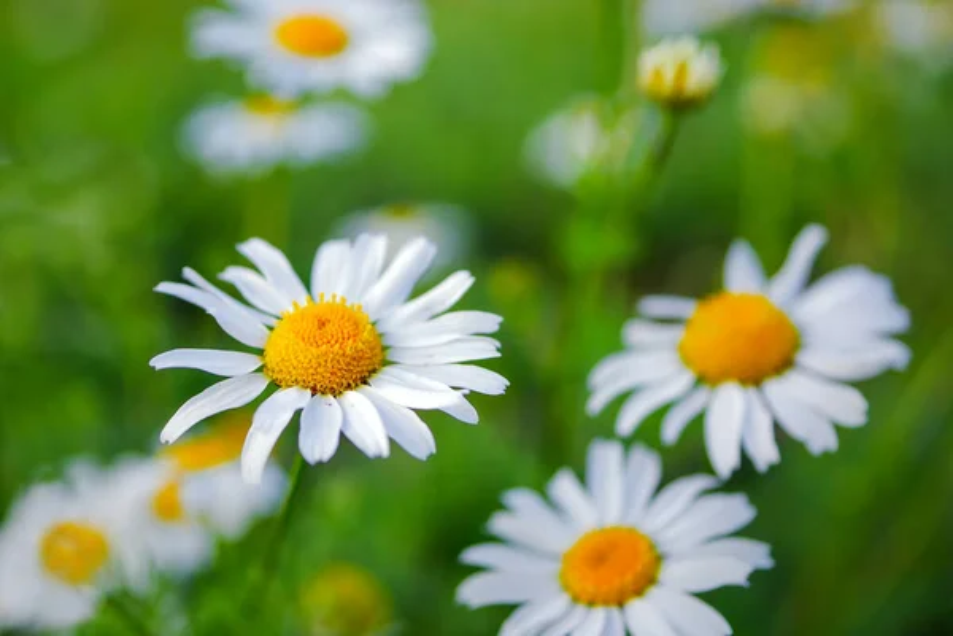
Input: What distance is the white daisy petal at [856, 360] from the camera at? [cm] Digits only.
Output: 22.4
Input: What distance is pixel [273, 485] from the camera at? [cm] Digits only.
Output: 28.0
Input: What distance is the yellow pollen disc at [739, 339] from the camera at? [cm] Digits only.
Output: 22.7
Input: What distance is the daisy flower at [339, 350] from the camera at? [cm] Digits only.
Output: 20.3
